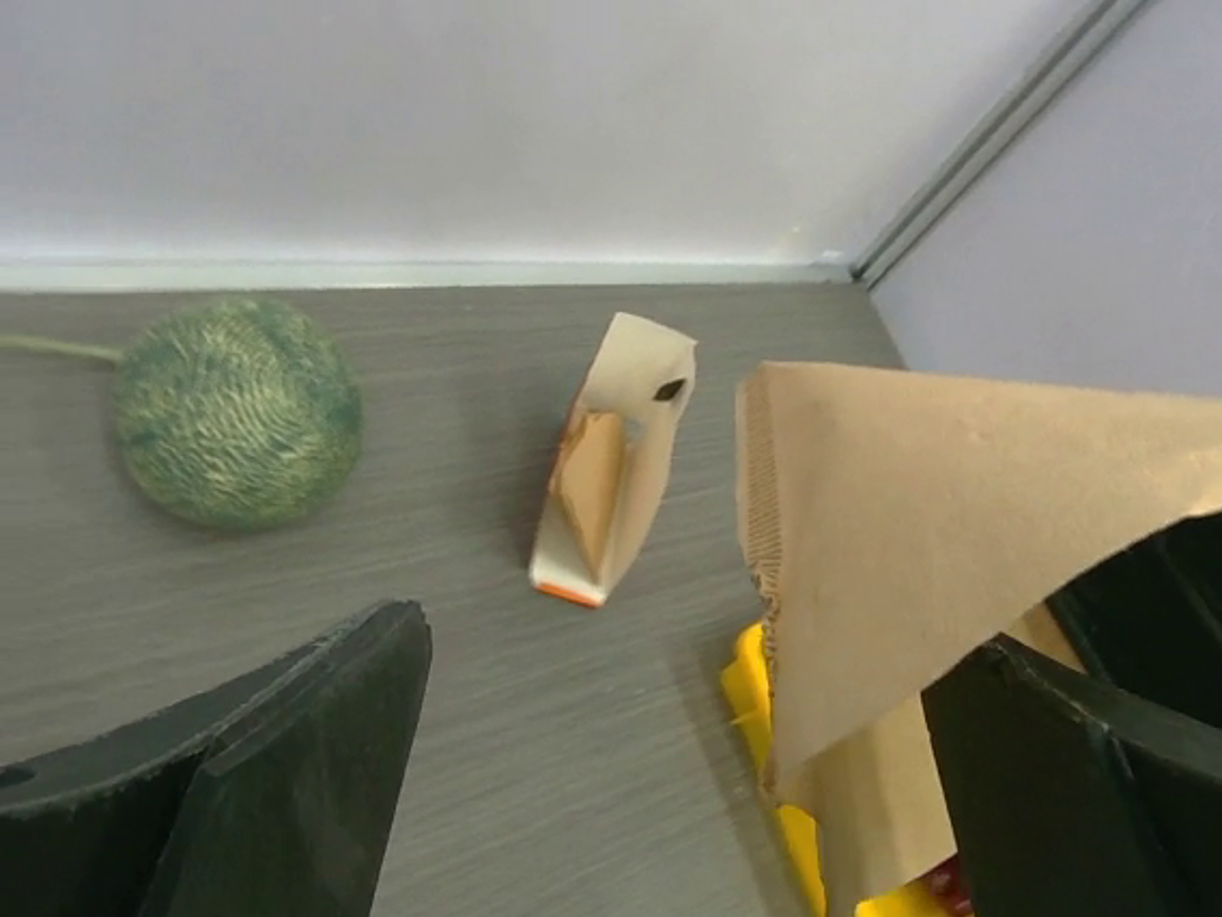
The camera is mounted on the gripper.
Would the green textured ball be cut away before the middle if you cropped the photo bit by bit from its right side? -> no
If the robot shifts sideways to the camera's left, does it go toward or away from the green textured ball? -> toward
